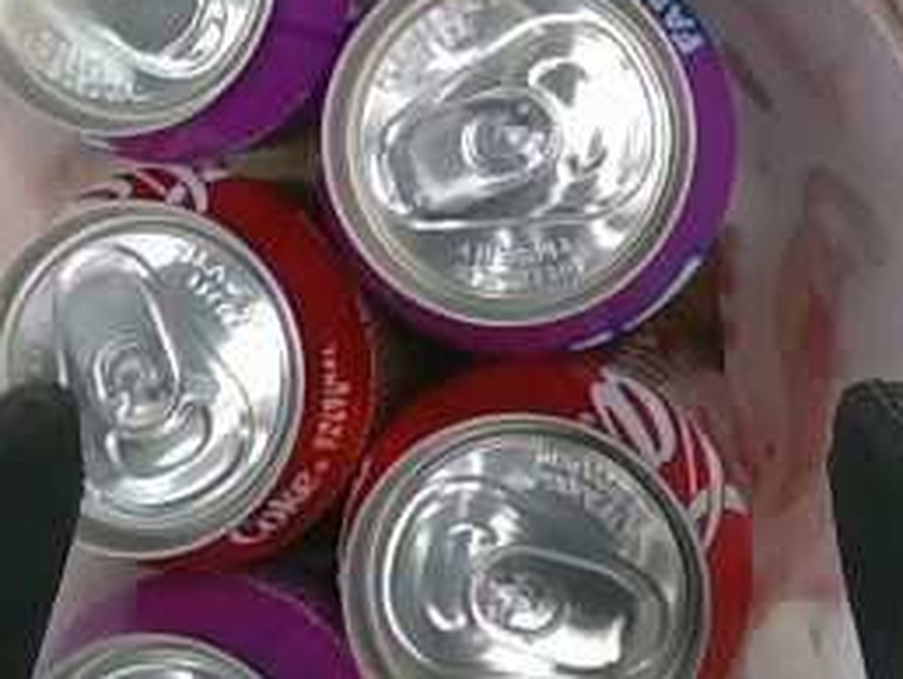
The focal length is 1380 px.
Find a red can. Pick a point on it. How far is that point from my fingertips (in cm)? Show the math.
Where the fingertips would meet: at (456, 406), depth ~ 14.9 cm
Red can: at (537, 568), depth ~ 19.9 cm
Ahead = object depth - fingertip depth = 19.9 - 14.9 = 5.0 cm
Right of the fingertips ~ 0.9 cm
Down from the fingertips ~ 2.9 cm
Distance = sqrt(ahead**2 + right**2 + down**2) = sqrt(5.0**2 + 0.9**2 + 2.9**2) = 5.8 cm
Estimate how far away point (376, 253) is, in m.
0.201
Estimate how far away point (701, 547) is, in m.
0.199
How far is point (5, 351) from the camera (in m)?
0.211
